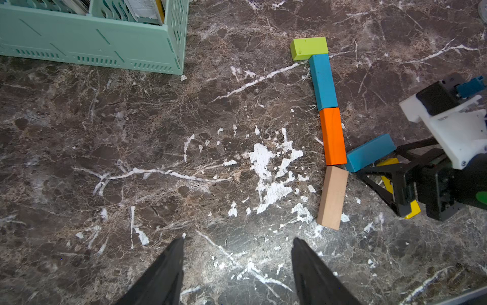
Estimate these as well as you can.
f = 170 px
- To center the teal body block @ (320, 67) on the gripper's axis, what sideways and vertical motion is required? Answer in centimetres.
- 14.2 cm right; 7.8 cm up
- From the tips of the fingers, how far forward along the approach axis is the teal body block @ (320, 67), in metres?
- 0.259 m
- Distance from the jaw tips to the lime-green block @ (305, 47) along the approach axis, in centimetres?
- 27.5 cm
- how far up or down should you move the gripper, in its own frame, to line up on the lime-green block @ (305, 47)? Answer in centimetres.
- 10.6 cm up
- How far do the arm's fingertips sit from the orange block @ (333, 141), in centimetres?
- 25.2 cm
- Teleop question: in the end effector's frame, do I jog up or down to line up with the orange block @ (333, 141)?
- down
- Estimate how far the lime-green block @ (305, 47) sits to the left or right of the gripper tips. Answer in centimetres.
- 11.6 cm right
